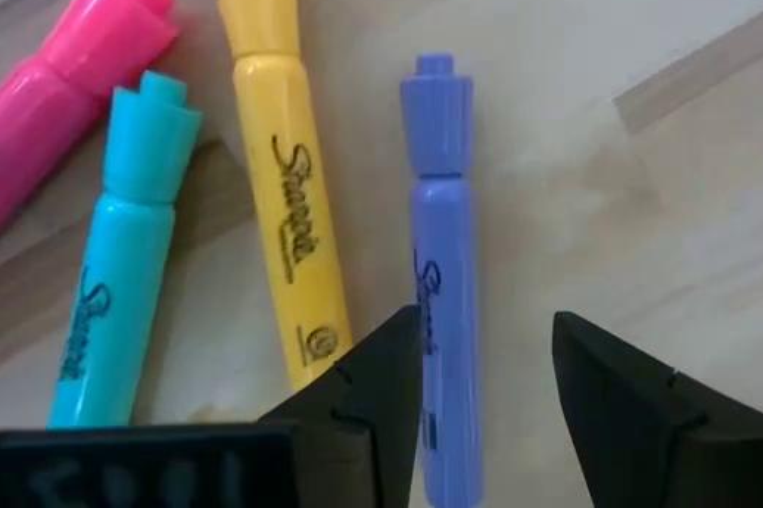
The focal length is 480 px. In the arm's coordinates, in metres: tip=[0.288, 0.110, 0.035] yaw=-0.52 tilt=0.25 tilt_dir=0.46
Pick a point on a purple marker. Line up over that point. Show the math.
Purple marker: pixel (435, 90)
Going straight down, the gripper lands at: (483, 318)
Offset right in the image ≈ -0.012 m
Offset up in the image ≈ 0.055 m
Image right, in the arm's axes = (cos(yaw), sin(yaw)) = (cos(-0.52), sin(-0.52)) = (0.868, -0.497)
Image up, in the arm's axes = (-sin(yaw), cos(yaw)) = (0.497, 0.868)
Move = offset right · image right + offset up · image up = -0.012 · (0.868, -0.497) + 0.055 · (0.497, 0.868) = (0.017, 0.054) m
New position = tip + move = (0.288, 0.110) + (0.017, 0.054) = (0.305, 0.164) m
Length of the move = √(0.017² + 0.054²) = 0.057 m
Already lined up (within 0.02 m)? 0.057 ≥ 0.02, so no
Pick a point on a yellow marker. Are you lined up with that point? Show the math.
Yellow marker: pixel (317, 343)
Going straight down, the gripper lands at: (483, 318)
Offset right in the image ≈ -0.041 m
Offset up in the image ≈ -0.005 m
Image right, in the arm's axes = (cos(yaw), sin(yaw)) = (cos(-0.52), sin(-0.52)) = (0.868, -0.497)
Image up, in the arm's axes = (-sin(yaw), cos(yaw)) = (0.497, 0.868)
Move = offset right · image right + offset up · image up = -0.041 · (0.868, -0.497) + (-0.005) · (0.497, 0.868) = (-0.038, 0.016) m
New position = tip + move = (0.288, 0.110) + (-0.038, 0.016) = (0.250, 0.126) m
Length of the move = √((-0.038)² + 0.016²) = 0.041 m
Lined up (within 0.02 m)? 0.041 ≥ 0.02, so no
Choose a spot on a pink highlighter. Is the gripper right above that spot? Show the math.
Pink highlighter: pixel (114, 30)
Going straight down, the gripper lands at: (483, 318)
Offset right in the image ≈ -0.081 m
Offset up in the image ≈ 0.067 m
Image right, in the arm's axes = (cos(yaw), sin(yaw)) = (cos(-0.52), sin(-0.52)) = (0.868, -0.497)
Image up, in the arm's axes = (-sin(yaw), cos(yaw)) = (0.497, 0.868)
Move = offset right · image right + offset up · image up = -0.081 · (0.868, -0.497) + 0.067 · (0.497, 0.868) = (-0.037, 0.098) m
New position = tip + move = (0.288, 0.110) + (-0.037, 0.098) = (0.251, 0.208) m
Length of the move = √((-0.037)² + 0.098²) = 0.105 m
Lined up (within 0.02 m)? 0.105 ≥ 0.02, so no
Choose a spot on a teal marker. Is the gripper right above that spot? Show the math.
Teal marker: pixel (153, 125)
Going straight down, the gripper lands at: (483, 318)
Offset right in the image ≈ -0.075 m
Offset up in the image ≈ 0.047 m
Image right, in the arm's axes = (cos(yaw), sin(yaw)) = (cos(-0.52), sin(-0.52)) = (0.868, -0.497)
Image up, in the arm's axes = (-sin(yaw), cos(yaw)) = (0.497, 0.868)
Move = offset right · image right + offset up · image up = -0.075 · (0.868, -0.497) + 0.047 · (0.497, 0.868) = (-0.042, 0.078) m
New position = tip + move = (0.288, 0.110) + (-0.042, 0.078) = (0.246, 0.188) m
Length of the move = √((-0.042)² + 0.078²) = 0.089 m
Lined up (within 0.02 m)? 0.089 ≥ 0.02, so no
